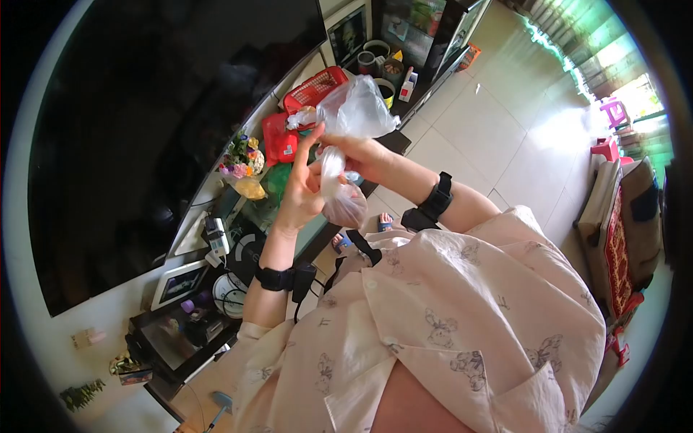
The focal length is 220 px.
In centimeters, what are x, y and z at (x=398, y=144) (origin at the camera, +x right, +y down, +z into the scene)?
(25.2, -34.5, 100.8)

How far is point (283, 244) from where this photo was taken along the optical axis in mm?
330

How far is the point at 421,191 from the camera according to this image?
0.336m

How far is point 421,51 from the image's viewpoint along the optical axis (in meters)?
0.801

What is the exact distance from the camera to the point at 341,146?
34.5 centimetres

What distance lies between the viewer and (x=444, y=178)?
33.6 cm

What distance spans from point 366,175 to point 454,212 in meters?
0.161

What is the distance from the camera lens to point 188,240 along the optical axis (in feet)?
3.011

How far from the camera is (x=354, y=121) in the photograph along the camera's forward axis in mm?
332

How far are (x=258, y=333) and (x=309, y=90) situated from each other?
88.9 cm

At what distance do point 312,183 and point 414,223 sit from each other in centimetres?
17.4

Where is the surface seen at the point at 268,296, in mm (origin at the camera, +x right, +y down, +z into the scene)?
(-123, 128, 323)

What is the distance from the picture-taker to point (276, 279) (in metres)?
0.326

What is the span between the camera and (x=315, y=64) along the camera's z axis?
0.792 meters

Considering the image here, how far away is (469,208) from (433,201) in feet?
0.193

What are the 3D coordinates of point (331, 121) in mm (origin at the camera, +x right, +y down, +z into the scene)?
(-26, -164, 357)

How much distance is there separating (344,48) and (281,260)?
1.017 meters

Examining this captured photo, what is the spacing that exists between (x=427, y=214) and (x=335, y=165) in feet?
0.549
